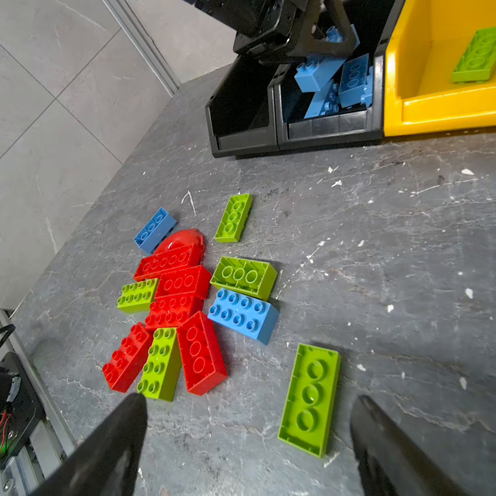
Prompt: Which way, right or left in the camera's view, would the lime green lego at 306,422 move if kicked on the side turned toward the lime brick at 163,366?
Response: Right

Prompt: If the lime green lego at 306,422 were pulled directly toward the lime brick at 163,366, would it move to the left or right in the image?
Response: Left

